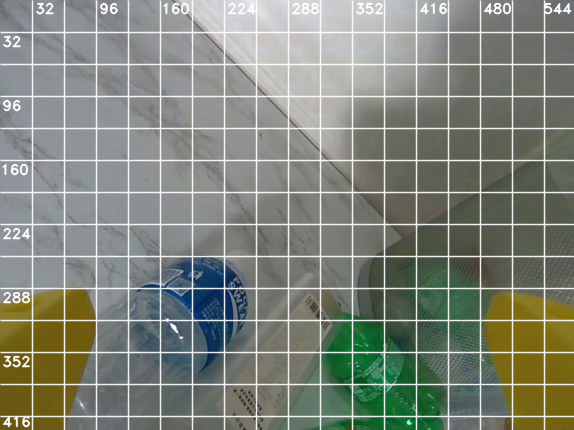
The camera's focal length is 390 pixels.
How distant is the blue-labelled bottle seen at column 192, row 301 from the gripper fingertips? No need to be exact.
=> approx. 14 cm
